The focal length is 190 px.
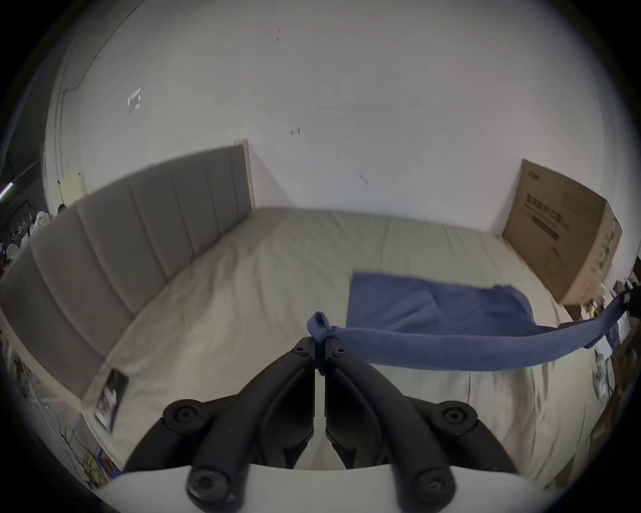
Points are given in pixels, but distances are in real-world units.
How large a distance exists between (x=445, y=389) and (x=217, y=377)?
0.40 metres

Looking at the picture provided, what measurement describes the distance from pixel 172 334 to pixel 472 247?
3.474 feet

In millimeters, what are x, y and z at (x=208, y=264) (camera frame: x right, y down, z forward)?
(-359, 22, 539)

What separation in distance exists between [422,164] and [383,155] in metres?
0.20

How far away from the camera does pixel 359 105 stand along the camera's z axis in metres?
0.65

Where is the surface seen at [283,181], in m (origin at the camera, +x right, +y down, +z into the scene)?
(-0.190, -0.387, 0.908)

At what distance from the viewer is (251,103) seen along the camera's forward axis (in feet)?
2.26

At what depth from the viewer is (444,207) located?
0.83 meters

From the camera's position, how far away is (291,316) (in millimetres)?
383

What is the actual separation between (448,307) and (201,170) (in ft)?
2.85

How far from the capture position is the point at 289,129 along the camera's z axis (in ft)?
2.48

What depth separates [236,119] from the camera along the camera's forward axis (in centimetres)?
74.2

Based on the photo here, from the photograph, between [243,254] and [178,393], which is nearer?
[178,393]

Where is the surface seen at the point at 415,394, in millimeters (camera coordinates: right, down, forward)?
(157, 227, 236)

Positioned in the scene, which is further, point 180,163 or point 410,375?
point 180,163

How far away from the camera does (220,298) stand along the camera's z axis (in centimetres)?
41.8

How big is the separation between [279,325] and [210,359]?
0.509 feet

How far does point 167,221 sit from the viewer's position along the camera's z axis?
0.44 metres

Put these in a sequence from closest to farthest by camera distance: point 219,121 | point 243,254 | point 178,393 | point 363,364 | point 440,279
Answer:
1. point 363,364
2. point 178,393
3. point 440,279
4. point 243,254
5. point 219,121

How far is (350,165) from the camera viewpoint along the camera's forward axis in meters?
0.81

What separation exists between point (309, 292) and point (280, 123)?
79.5cm

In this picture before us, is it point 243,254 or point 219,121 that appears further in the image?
point 219,121

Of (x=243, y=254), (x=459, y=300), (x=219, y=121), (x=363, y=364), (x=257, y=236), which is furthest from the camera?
(x=219, y=121)
